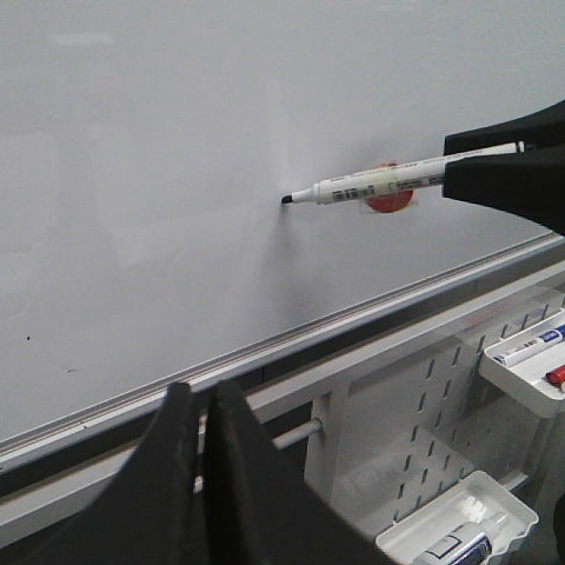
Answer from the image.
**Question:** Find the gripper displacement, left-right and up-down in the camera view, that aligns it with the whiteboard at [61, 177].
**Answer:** 6.4 centimeters left, 1.2 centimeters up

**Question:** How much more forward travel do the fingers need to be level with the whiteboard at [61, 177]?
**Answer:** Approximately 17.2 centimeters

